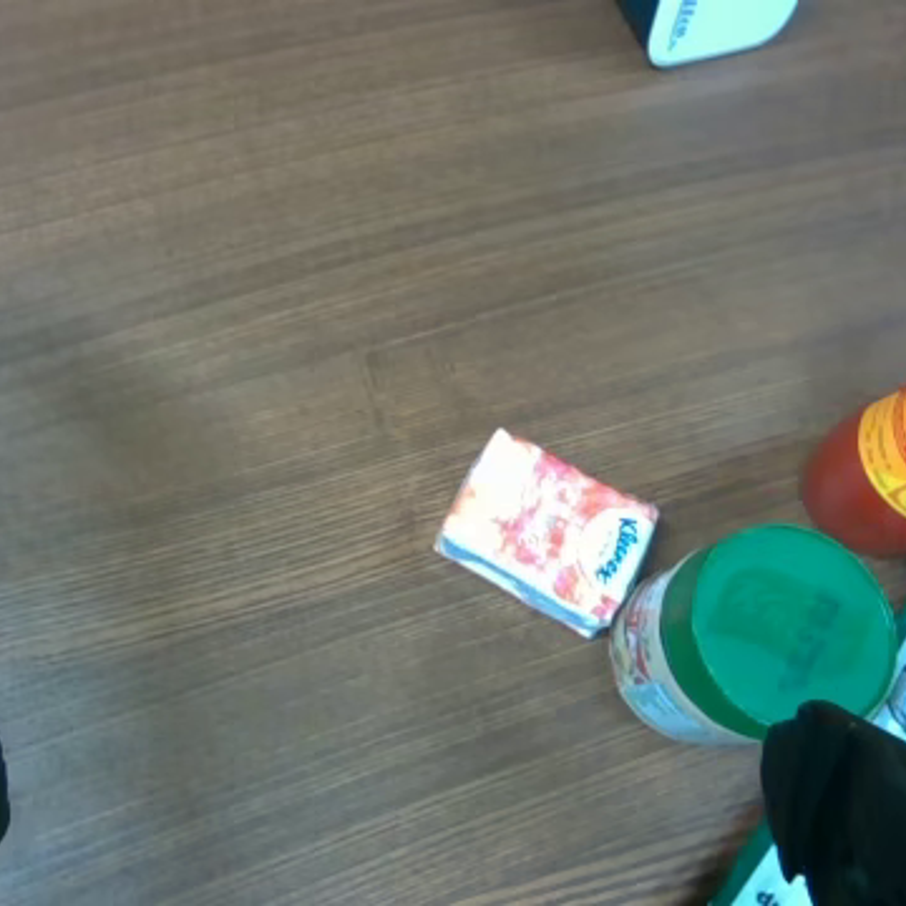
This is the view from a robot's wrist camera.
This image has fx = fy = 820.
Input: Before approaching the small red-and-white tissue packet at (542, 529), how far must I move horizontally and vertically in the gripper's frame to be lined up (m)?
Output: 0.056 meters to the right, then 0.092 meters down
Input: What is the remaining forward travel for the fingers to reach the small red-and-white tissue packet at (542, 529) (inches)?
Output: 7.9 inches
